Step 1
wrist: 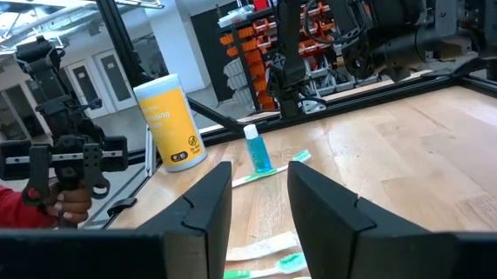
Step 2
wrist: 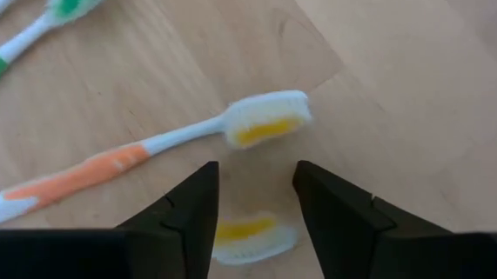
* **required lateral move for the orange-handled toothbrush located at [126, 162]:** left
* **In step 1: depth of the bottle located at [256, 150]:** 515 mm
